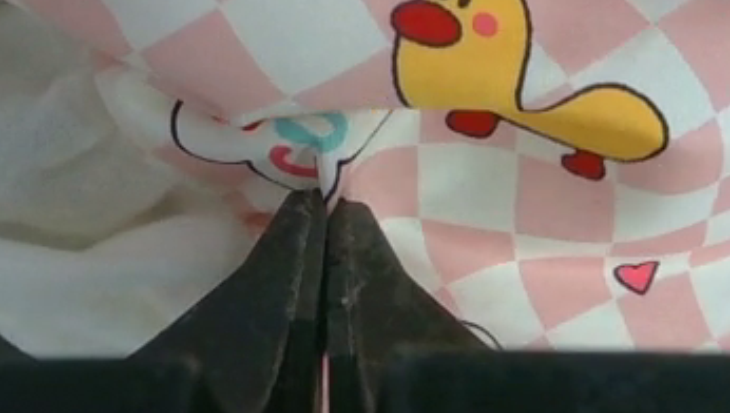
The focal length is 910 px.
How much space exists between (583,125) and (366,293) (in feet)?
0.202

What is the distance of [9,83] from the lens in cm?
17.1

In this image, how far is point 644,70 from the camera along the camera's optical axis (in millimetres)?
143

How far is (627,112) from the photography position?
0.469 feet

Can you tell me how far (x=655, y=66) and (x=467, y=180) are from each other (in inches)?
1.40

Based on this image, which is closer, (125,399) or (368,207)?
(125,399)

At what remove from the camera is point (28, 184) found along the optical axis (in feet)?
0.573

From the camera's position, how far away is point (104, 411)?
1.33 inches

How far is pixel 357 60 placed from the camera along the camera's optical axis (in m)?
0.138

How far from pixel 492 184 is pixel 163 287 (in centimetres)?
6.1

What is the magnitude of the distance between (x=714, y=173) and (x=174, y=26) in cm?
8.9

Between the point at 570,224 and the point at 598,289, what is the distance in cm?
1.7

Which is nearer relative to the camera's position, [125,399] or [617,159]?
[125,399]

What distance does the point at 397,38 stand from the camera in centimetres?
13.8

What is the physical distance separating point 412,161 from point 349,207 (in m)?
0.023

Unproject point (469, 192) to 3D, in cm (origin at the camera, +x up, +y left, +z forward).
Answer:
(0.3, -1.8, 15.6)

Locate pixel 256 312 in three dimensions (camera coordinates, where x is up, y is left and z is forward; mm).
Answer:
(-11, 11, 93)

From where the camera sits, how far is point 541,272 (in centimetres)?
16.3

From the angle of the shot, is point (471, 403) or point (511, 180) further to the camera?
point (511, 180)

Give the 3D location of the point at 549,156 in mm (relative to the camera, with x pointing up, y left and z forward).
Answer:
(8, -31, 153)

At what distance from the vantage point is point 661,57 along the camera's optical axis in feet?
0.471
